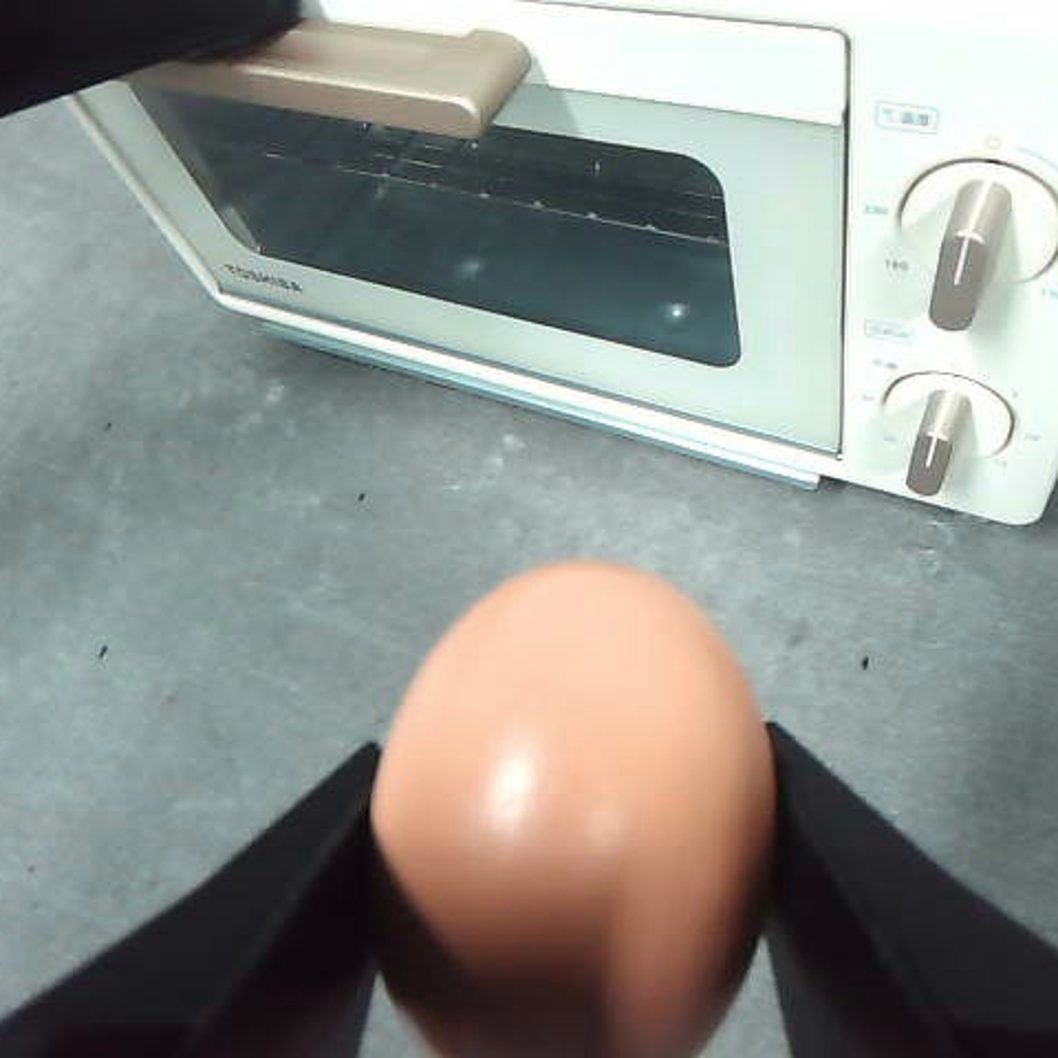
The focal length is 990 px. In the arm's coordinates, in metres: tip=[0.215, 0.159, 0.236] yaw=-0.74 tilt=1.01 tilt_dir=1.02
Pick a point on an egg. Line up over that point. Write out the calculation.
Egg: pixel (571, 794)
Spot straight below the gripper: (574, 764)
Gap right in the picture ≈ 0.008 m
Gap up in the picture ≈ -0.016 m
Picture right, in the arm's axes = (cos(yaw), sin(yaw)) = (cos(-0.74), sin(-0.74)) = (0.738, -0.674)
Picture up, in the arm's axes = (-sin(yaw), cos(yaw)) = (0.674, 0.738)
Move = gap right × picture right + gap up × picture up = 0.008 × (0.738, -0.674) + (-0.016) × (0.674, 0.738) = (-0.005, -0.017) m
Target = tip + move = (0.215, 0.159) + (-0.005, -0.017) = (0.210, 0.142) m
Length of the move = √((-0.005)² + (-0.017)²) = 0.018 m
Lined up before moving (within 0.02 m)? 0.018 < 0.02, so yes
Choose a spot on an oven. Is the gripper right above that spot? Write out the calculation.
Oven: pixel (726, 221)
Spot straight below the gripper: (574, 764)
Gap right in the picture ≈ 0.025 m
Gap up in the picture ≈ 0.182 m
Picture right, in the arm's axes = (cos(yaw), sin(yaw)) = (cos(-0.74), sin(-0.74)) = (0.738, -0.674)
Picture up, in the arm's axes = (-sin(yaw), cos(yaw)) = (0.674, 0.738)
Move = gap right × picture right + gap up × picture up = 0.025 × (0.738, -0.674) + 0.182 × (0.674, 0.738) = (0.141, 0.117) m
Target = tip + move = (0.215, 0.159) + (0.141, 0.117) = (0.356, 0.276) m
Length of the move = √(0.141² + 0.117²) = 0.183 m
Lined up (within 0.02 m)? 0.183 ≥ 0.02, so no
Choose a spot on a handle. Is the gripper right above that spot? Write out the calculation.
Handle: pixel (353, 87)
Spot straight below the gripper: (574, 764)
Gap right in the picture ≈ -0.060 m
Gap up in the picture ≈ 0.184 m
Picture right, in the arm's axes = (cos(yaw), sin(yaw)) = (cos(-0.74), sin(-0.74)) = (0.738, -0.674)
Picture up, in the arm's axes = (-sin(yaw), cos(yaw)) = (0.674, 0.738)
Move = gap right × picture right + gap up × picture up = -0.060 × (0.738, -0.674) + 0.184 × (0.674, 0.738) = (0.080, 0.176) m
Target = tip + move = (0.215, 0.159) + (0.080, 0.176) = (0.295, 0.335) m
Length of the move = √(0.080² + 0.176²) = 0.193 m
Lined up (within 0.02 m)? 0.193 ≥ 0.02, so no
